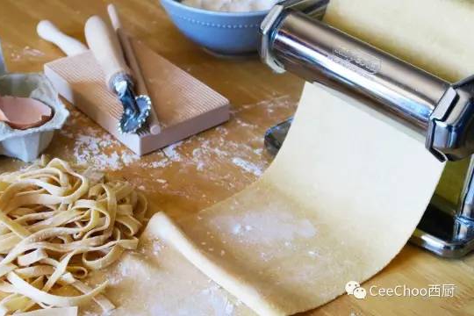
(1) Along the viewing direction, how far away is the ridged wooden gnocchi board located at (162, 88)?
Solution: roughly 82.2 cm
